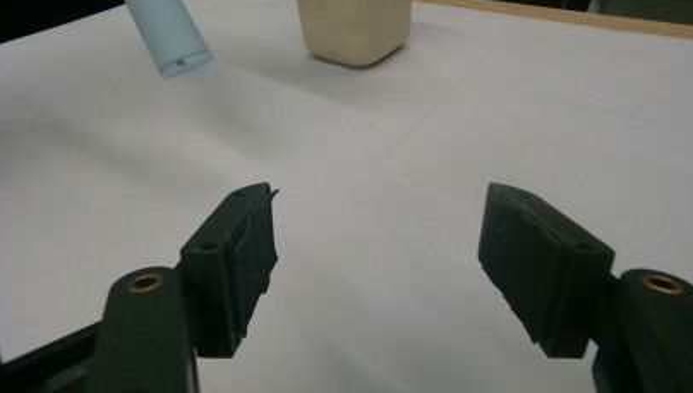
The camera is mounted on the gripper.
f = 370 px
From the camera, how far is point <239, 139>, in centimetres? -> 26.2
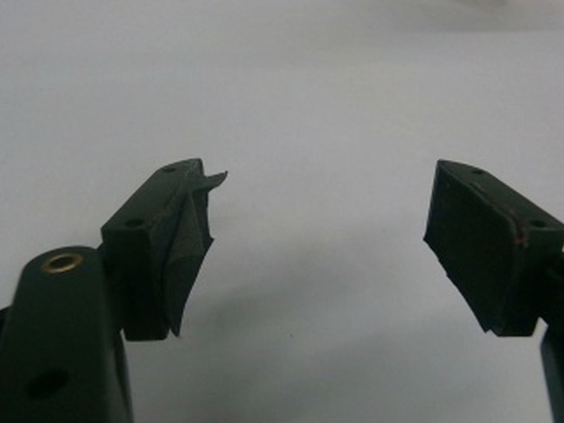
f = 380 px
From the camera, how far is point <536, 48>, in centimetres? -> 26.8
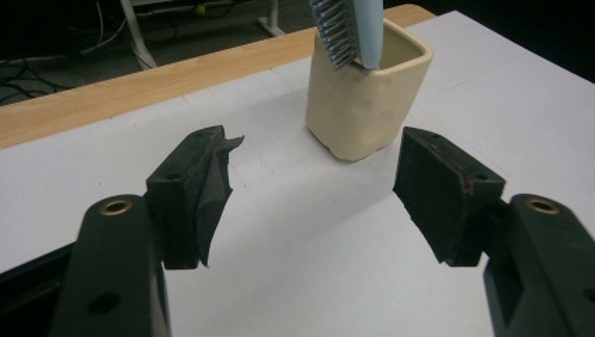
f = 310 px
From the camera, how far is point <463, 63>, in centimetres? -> 45.5
